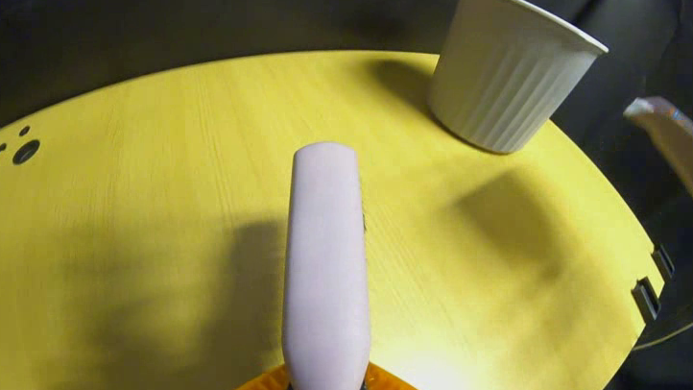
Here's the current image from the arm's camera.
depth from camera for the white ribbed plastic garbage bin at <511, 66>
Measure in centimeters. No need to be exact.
30 cm.
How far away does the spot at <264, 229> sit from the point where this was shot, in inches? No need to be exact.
10 in.
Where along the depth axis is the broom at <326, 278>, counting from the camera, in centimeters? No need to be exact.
11 cm.
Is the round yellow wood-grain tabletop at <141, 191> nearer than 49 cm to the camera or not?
Yes.
